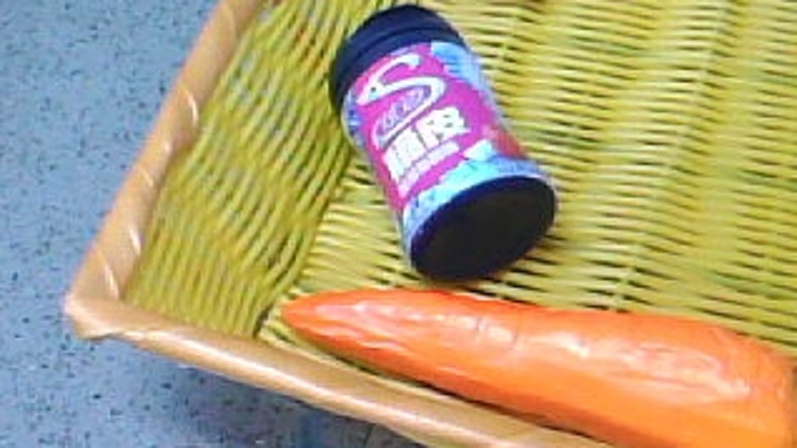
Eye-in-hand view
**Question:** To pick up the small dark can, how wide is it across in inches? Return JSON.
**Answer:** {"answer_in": 1.6}

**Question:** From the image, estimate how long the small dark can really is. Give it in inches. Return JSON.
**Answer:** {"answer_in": 3.5}

